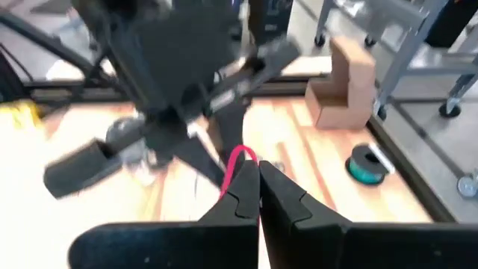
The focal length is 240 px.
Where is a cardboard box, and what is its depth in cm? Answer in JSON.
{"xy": [339, 96], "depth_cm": 52.4}
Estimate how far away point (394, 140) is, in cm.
45.9
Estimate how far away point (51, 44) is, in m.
0.432
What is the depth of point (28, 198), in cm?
36.1
